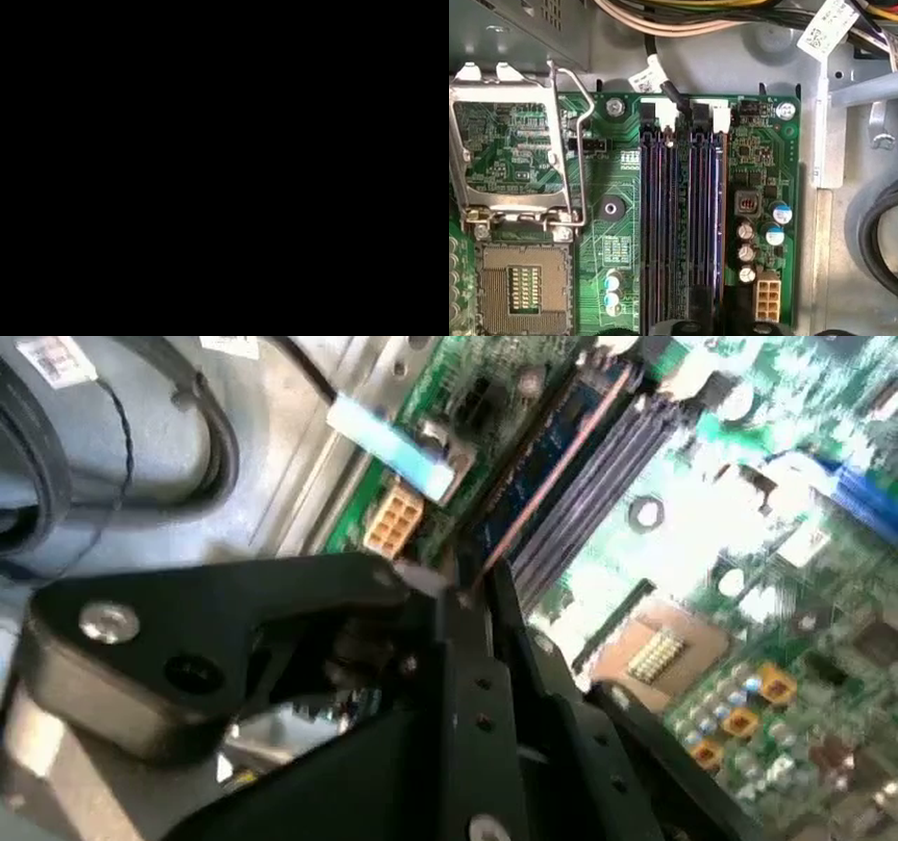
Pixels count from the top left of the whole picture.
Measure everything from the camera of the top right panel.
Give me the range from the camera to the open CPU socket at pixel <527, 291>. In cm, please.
18.0 centimetres

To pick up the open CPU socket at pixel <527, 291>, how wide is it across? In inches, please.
1.6 inches

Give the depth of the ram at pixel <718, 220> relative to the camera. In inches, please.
6.2 inches

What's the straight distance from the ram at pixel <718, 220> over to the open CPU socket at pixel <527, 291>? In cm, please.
9.2 centimetres

